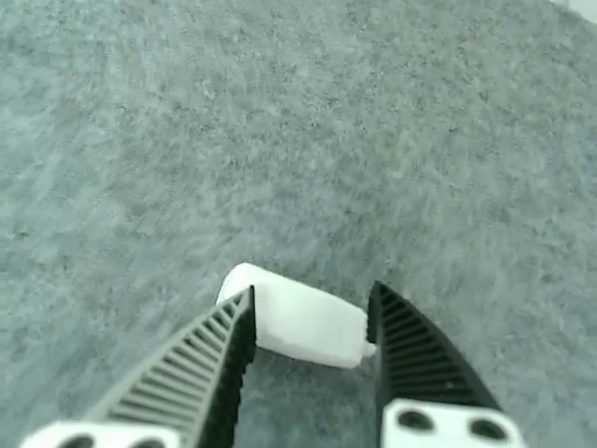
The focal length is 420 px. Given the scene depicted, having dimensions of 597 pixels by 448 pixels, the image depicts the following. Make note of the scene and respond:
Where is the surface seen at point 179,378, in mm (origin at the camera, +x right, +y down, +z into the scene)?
(-25, 32, 89)

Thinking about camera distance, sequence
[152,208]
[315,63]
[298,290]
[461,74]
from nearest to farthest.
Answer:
1. [298,290]
2. [152,208]
3. [315,63]
4. [461,74]

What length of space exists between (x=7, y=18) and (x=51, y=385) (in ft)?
0.508

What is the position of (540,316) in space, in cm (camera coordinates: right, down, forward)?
(11.1, 4.2, 19.2)

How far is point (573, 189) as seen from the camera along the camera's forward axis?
0.226 metres

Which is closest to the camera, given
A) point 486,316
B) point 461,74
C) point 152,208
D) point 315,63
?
point 152,208

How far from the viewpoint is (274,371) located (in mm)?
154

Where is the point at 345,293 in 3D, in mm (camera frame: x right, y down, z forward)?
(20, 28, 172)

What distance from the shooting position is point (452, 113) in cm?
22.4

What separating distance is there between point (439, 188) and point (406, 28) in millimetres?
100

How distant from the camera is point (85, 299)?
0.482 ft

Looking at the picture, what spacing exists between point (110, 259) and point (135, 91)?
0.075 m

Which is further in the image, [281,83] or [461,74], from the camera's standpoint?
[461,74]

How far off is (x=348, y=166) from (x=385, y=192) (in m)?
0.021

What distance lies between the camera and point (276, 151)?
188 millimetres

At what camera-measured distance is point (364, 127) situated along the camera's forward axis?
0.206 metres

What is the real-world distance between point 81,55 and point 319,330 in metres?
0.154

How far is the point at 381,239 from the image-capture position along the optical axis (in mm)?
186

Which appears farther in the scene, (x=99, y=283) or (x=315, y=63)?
(x=315, y=63)

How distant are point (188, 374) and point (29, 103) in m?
0.140

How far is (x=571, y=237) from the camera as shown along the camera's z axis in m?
0.214

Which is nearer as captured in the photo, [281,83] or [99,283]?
[99,283]

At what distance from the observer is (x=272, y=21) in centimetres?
21.5
